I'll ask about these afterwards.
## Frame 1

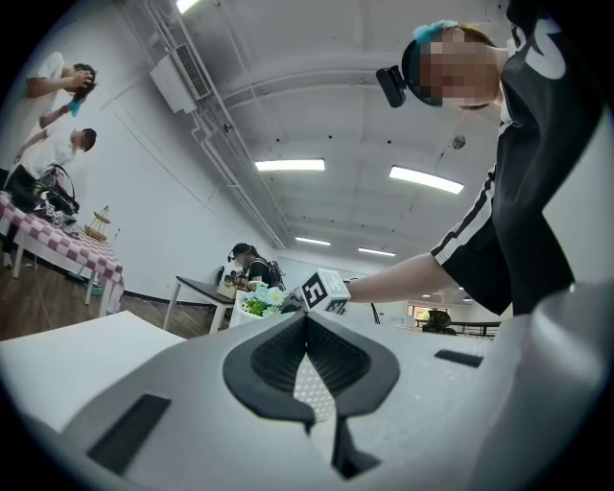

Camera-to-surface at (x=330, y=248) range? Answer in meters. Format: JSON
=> {"result_m": 5.68}
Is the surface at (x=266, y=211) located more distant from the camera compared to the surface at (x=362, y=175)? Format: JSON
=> {"result": true}
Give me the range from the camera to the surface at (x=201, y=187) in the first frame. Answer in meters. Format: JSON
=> {"result_m": 2.49}
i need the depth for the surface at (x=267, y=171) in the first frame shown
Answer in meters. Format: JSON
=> {"result_m": 3.43}
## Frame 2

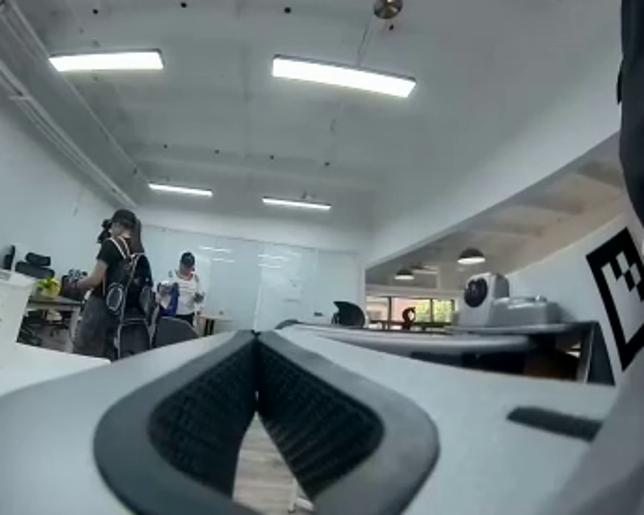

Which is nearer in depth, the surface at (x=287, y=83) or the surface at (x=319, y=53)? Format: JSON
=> {"result": "surface at (x=319, y=53)"}
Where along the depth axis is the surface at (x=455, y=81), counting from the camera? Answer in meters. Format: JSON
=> {"result_m": 2.94}
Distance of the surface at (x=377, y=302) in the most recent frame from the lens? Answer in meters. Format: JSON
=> {"result_m": 7.04}
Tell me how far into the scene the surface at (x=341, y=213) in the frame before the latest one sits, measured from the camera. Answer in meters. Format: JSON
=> {"result_m": 4.37}
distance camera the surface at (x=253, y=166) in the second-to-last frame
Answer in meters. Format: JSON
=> {"result_m": 3.08}
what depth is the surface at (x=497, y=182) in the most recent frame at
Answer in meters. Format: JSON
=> {"result_m": 2.82}
